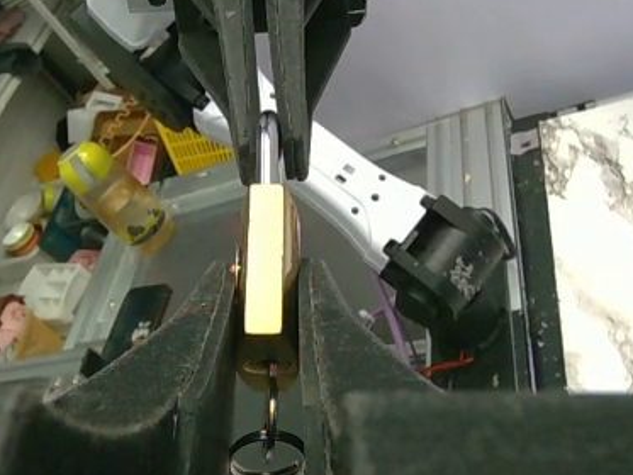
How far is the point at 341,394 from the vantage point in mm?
78

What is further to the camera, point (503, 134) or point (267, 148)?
point (503, 134)

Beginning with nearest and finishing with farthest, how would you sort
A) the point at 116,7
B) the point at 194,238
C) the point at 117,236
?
the point at 116,7 < the point at 194,238 < the point at 117,236

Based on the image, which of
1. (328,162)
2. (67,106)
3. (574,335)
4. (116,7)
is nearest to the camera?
(116,7)

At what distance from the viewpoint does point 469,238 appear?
1.644 feet

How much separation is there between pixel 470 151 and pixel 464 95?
0.233 feet

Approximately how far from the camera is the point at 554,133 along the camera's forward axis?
69.9cm

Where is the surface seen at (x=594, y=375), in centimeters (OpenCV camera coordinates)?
(21.5, 10.6, 52.8)

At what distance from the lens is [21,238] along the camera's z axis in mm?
2336

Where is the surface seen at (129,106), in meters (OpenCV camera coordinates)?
(-0.657, -0.464, 2.302)

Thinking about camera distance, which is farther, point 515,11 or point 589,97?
point 589,97

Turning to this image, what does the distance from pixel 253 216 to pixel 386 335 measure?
1.731ft

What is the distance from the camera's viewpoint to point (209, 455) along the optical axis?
7.5cm

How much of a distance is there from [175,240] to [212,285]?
2.608 feet

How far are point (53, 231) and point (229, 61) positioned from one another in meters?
2.314

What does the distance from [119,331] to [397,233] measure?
0.461 m

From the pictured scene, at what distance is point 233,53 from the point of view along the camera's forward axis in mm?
151

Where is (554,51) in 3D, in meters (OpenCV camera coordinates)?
(0.254, -0.199, 0.701)

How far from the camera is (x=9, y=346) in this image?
1.851m

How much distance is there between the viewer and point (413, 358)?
62.0 cm

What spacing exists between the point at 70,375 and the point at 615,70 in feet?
2.361

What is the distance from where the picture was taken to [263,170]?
148 millimetres

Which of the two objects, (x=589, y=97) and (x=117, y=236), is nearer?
(x=589, y=97)
